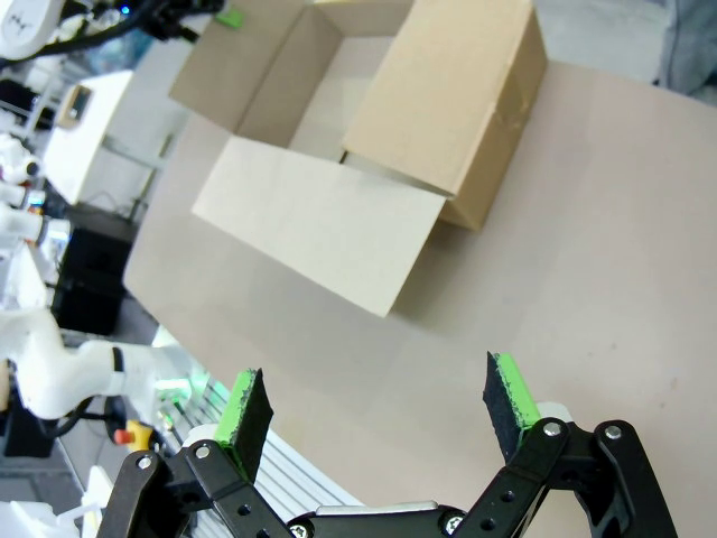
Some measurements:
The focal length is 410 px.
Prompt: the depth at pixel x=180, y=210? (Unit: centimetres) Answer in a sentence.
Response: Pixel x=180, y=210 is at a depth of 75.8 centimetres.

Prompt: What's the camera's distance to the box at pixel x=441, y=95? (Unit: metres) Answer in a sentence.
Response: Looking through the camera, the box at pixel x=441, y=95 is about 0.368 metres away.

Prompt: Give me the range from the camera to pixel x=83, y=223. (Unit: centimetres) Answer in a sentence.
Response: The distance between the lens and pixel x=83, y=223 is 160.0 centimetres.

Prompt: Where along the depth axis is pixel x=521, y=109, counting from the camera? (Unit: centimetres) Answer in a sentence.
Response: Pixel x=521, y=109 sits 40.9 centimetres from the camera.

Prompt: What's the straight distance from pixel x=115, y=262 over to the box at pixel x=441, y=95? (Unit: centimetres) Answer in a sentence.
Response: The direct distance between pixel x=115, y=262 and the box at pixel x=441, y=95 works out to 193.1 centimetres.

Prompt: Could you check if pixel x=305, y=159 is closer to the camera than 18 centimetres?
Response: Nope

